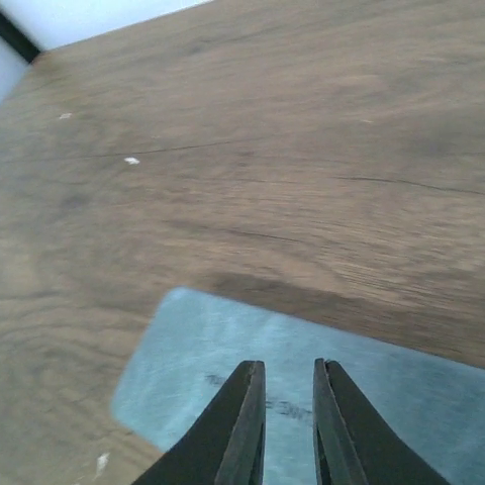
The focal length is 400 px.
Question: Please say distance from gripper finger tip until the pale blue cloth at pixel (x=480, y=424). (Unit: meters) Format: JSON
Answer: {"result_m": 0.062}

